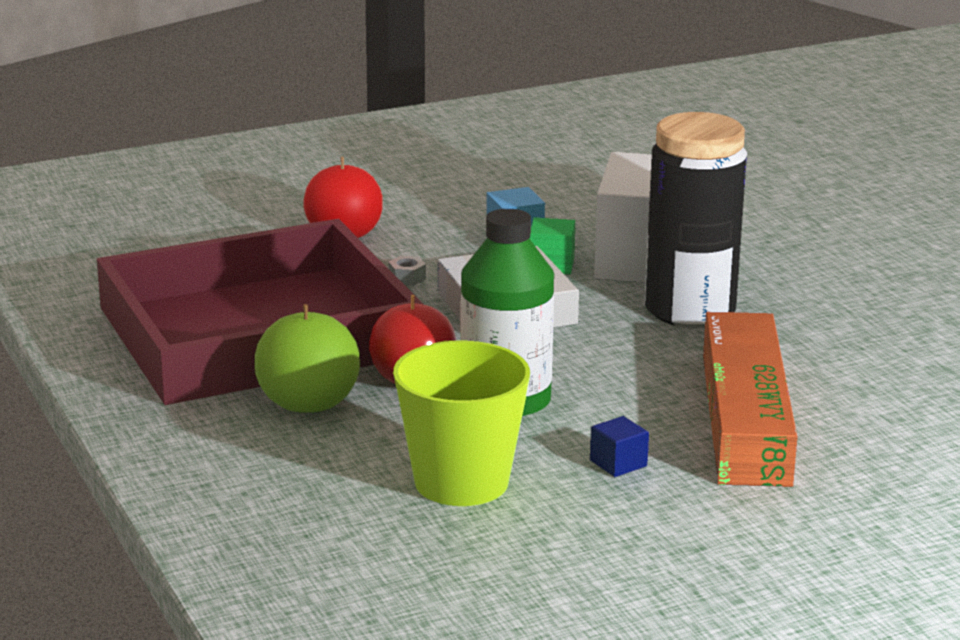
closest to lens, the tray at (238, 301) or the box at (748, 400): box
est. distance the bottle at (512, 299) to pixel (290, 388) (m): 0.16
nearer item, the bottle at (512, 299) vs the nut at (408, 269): bottle
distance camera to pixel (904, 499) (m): 1.28
